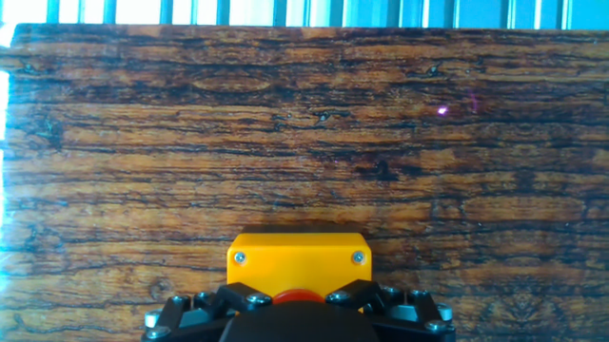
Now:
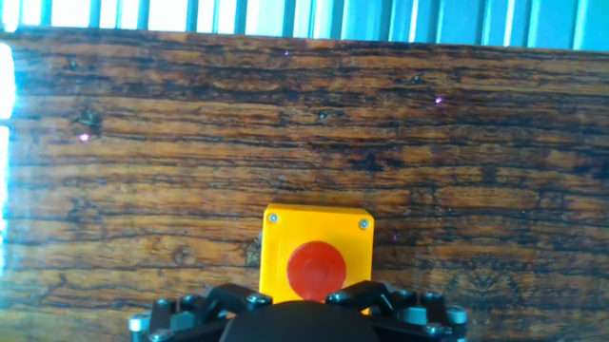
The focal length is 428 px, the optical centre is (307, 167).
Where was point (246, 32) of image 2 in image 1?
[231, 22]
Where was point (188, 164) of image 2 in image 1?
[165, 180]
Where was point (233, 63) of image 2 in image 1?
[216, 59]
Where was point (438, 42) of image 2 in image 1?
[457, 25]
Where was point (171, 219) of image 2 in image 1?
[146, 246]
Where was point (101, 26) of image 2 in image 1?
[61, 20]
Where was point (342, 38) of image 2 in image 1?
[343, 25]
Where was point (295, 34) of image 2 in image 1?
[288, 22]
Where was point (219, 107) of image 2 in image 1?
[201, 111]
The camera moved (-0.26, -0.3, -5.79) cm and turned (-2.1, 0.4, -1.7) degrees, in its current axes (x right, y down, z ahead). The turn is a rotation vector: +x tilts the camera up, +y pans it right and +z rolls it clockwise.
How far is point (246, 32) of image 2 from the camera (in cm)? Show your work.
Same point in image 1: (231, 22)
Lens distortion: small
Without the rotation = (231, 22) rotated by (2.1, -0.4, 1.7) degrees = (232, 2)
Disparity in y = 2 - 32 = -30 px
Pixels from centre = 2 - 167 = -165 px
Depth = (focal length × move down - pixels from centre × move ahead) / disparity = (428 × (-0.3) - (-165) × (-5.79)) / (-30) = (-128.4 - 955.35) / (-30) = -1083.75 / (-30) = 36.1 cm
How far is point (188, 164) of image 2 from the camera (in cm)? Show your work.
Same point in image 1: (165, 180)
Lens distortion: small
Without the rotation = (165, 180) rotated by (2.1, -0.4, 1.7) degrees = (162, 160)
Disparity in x = 162 - 188 = -26 px
Pixels from centre = 162 - 307 = -145 px
Depth = (focal length × move right - pixels from centre × move ahead) / disparity = (428 × (-0.26) - (-145) × (-5.79)) / (-26) = (-111.28 - 839.55) / (-26) = -950.83 / (-26) = 36.6 cm
